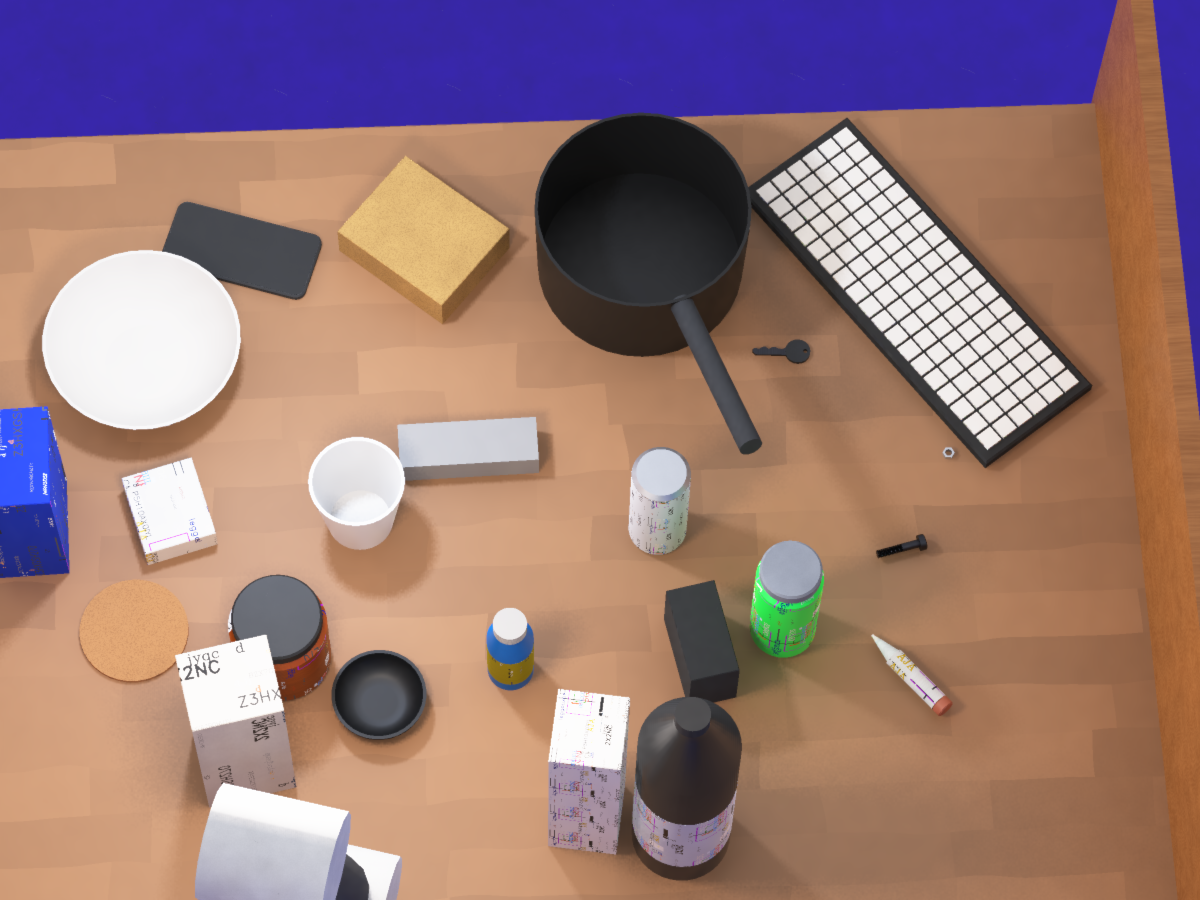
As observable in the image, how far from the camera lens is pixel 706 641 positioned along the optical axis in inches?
145.17

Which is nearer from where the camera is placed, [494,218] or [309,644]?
[309,644]

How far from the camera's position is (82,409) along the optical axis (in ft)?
12.430

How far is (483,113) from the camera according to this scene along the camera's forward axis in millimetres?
4851

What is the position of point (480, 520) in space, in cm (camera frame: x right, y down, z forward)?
(-11.0, 6.5, 380.8)

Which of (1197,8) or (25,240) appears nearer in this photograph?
(25,240)

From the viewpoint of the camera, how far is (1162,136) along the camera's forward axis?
3700mm

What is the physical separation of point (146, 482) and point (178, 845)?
342 mm

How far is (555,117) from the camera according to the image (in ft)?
15.911

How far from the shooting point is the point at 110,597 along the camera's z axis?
3.768m

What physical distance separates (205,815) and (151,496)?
11.95 inches

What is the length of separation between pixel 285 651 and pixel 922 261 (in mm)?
728

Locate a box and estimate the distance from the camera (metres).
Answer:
(169,511), 3.777 metres

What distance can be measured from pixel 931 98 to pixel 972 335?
104.2 centimetres

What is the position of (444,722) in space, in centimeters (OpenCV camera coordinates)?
(-14.0, 24.5, 372.9)

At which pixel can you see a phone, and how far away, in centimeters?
(245, 249), 390.7 centimeters

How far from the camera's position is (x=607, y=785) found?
138.27 inches

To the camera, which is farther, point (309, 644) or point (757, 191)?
point (757, 191)

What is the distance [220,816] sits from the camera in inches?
120.00
